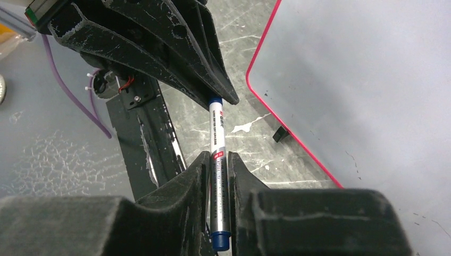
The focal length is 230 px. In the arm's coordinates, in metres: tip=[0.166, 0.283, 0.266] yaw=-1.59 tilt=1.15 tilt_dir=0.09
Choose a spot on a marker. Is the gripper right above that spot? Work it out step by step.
Marker: pixel (219, 210)
Spot straight below the gripper: (220, 156)
Error right in the image ≈ 0.007 m
Error up in the image ≈ -0.032 m
Image right, in the arm's axes = (cos(yaw), sin(yaw)) = (cos(-1.59), sin(-1.59)) = (-0.019, -1.000)
Image up, in the arm's axes = (-sin(yaw), cos(yaw)) = (1.000, -0.019)
Move = error right × image right + error up × image up = 0.007 × (-0.019, -1.000) + (-0.032) × (1.000, -0.019) = (-0.032, -0.006) m
Goal = tip + move = (0.166, 0.283) + (-0.032, -0.006) = (0.134, 0.277) m
Distance to move = √((-0.032)² + (-0.006)²) = 0.033 m
Lined up (within 0.02 m)? 0.033 ≥ 0.02, so no
